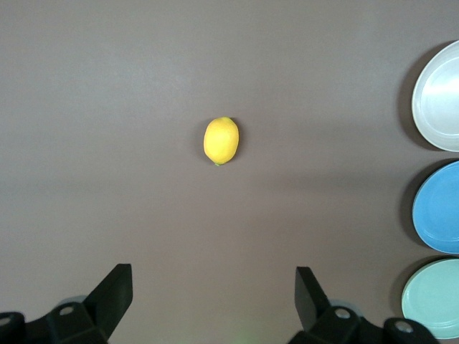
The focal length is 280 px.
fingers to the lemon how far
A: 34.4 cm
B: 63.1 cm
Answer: A
